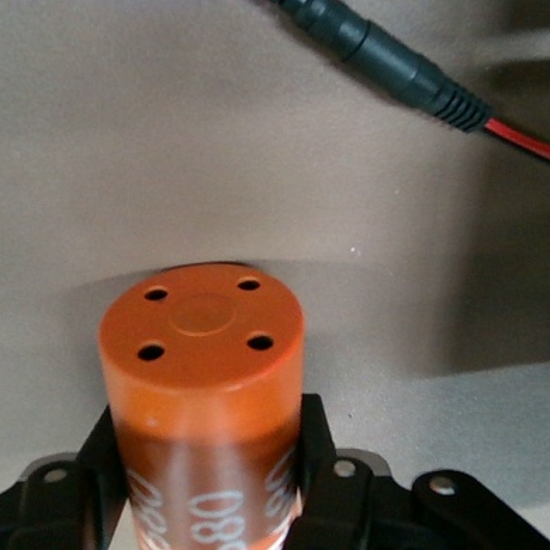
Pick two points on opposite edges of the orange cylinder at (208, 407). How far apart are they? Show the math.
Real size: about 4.1 cm
Edge pixels: (110, 407), (298, 407)
Size in pixels = 298 - 110 = 188 px
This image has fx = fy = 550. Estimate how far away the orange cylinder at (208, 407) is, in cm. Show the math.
Depth = focal length * real size / size in pixels = 550 * 4.1 / 188 = 12.0 cm
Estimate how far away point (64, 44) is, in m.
0.112
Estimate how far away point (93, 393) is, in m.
0.154
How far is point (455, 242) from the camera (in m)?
0.147
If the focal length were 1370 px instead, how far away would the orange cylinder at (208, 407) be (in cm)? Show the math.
Depth = focal length * real size / size in pixels = 1370 * 4.1 / 188 = 29.9 cm
